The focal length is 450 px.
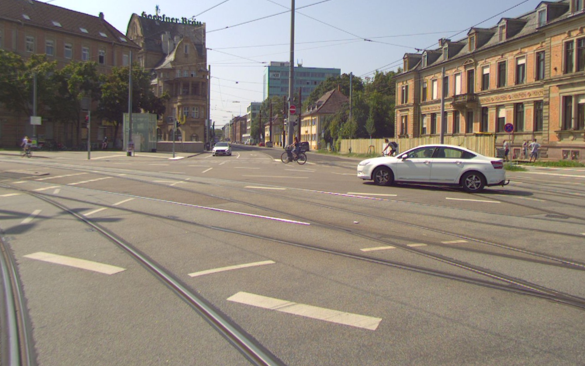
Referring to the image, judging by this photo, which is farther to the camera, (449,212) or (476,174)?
(476,174)

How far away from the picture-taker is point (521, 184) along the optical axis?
54.5 feet

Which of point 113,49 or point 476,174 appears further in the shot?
point 113,49

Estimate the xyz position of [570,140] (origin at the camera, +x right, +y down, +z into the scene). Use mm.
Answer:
(21374, -3170, 34908)

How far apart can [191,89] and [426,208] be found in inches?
2839

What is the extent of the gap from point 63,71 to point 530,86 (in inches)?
1930

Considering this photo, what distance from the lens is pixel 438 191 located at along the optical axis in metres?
13.2

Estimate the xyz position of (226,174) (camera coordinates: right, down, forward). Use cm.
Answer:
(-283, -38, 1882)

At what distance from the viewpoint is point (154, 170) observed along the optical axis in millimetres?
20553

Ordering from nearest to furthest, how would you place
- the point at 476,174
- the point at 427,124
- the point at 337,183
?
the point at 476,174
the point at 337,183
the point at 427,124

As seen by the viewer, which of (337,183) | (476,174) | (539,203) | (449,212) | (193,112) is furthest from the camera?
(193,112)

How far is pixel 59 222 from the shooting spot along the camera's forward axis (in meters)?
7.65

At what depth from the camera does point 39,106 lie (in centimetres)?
5052

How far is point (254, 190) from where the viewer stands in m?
13.3

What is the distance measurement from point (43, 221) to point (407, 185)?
36.5 feet

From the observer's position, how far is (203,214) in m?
8.71

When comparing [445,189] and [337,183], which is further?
[337,183]

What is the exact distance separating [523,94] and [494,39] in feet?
27.0

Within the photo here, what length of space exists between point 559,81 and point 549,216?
105 ft

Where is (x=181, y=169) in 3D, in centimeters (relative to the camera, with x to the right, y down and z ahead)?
(-532, -63, 2124)

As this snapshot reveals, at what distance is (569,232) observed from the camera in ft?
25.2

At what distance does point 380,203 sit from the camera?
10.9 meters

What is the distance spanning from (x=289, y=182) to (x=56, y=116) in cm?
4821
